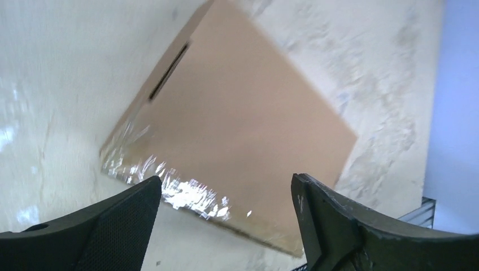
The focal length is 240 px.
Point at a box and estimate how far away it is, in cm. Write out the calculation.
Position in the image: (237, 124)
Endpoints: (195, 213), (277, 48)
Size in the image = √((277 − 195)² + (213 − 48)²) = 184 px
True size ≈ 18.2 cm
Distance = focal length × true size / size in the image = 240 × 18.2 / 184 = 23.7 cm
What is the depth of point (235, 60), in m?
0.227
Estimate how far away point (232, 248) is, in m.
0.331
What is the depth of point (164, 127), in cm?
20.1
